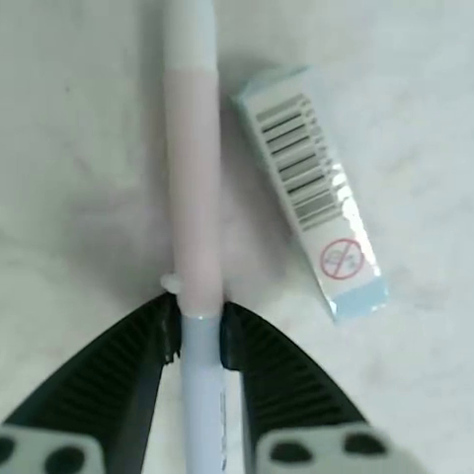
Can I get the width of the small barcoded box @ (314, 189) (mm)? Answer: 15 mm.
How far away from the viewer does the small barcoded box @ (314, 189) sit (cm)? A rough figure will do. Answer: 10 cm.
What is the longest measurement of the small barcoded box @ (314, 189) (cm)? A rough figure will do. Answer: 6 cm.
